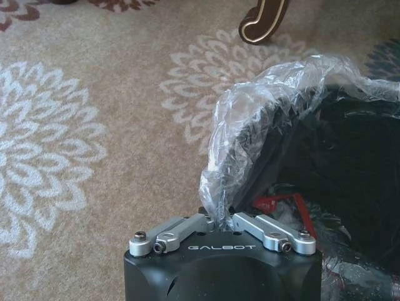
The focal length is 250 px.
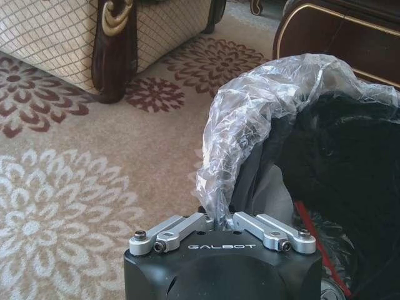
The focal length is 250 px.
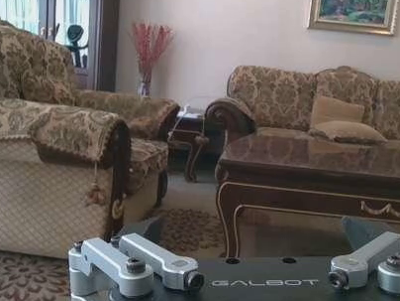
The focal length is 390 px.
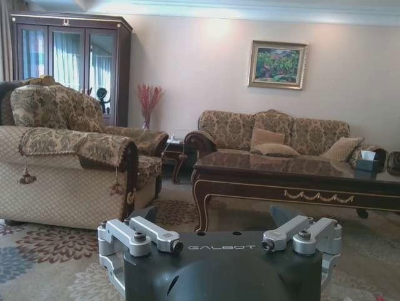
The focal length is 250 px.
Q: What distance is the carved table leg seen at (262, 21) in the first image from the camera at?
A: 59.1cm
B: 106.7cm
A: A: 59.1cm
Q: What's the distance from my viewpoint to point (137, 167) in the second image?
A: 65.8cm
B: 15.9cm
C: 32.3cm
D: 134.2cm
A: A: 65.8cm
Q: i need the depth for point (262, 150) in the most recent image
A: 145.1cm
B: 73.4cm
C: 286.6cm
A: C: 286.6cm
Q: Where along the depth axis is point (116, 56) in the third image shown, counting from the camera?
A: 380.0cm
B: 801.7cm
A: A: 380.0cm
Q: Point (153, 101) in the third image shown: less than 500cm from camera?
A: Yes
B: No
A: A: Yes
